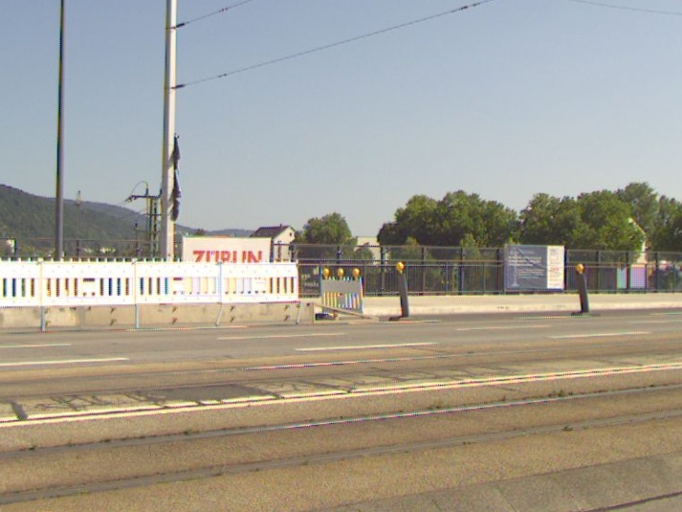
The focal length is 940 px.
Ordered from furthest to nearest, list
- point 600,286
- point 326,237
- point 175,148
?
point 600,286 → point 326,237 → point 175,148

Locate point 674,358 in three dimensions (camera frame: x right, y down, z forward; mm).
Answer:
(3860, 1151, 11647)

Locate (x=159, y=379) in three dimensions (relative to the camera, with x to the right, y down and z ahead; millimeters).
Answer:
(-1774, 1153, 9037)

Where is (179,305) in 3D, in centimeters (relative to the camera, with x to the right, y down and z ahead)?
(-369, 108, 2109)

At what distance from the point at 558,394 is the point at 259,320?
1284cm

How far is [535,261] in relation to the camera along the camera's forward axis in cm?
4022

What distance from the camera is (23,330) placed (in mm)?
17195

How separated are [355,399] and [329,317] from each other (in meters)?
14.2

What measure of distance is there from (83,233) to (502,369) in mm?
20837

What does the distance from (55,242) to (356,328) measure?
9033 mm

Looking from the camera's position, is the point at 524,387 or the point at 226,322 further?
the point at 226,322

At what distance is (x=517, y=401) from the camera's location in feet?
26.9

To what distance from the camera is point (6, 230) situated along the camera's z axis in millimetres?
26846

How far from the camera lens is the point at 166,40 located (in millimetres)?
25065

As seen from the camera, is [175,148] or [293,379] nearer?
[293,379]

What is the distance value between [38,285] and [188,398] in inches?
499

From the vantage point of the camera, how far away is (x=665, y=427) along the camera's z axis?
7.27 meters

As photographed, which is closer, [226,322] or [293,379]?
[293,379]

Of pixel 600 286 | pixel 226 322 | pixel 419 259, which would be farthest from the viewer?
pixel 600 286

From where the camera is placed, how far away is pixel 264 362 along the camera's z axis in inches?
415

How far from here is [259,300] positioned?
882 inches

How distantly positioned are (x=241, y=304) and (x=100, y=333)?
5.92 m

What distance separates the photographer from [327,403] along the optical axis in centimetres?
780
